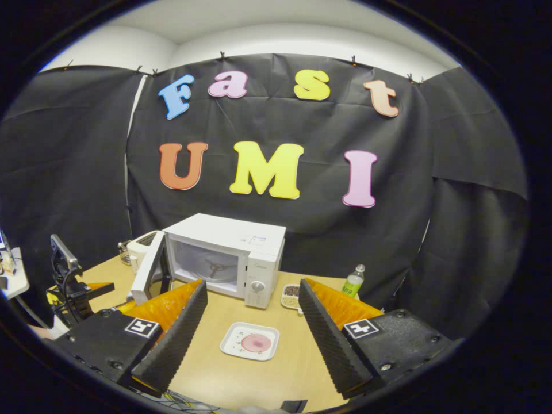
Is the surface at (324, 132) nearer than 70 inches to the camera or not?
yes
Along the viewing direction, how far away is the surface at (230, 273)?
676 millimetres
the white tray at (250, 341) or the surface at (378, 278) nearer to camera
the white tray at (250, 341)
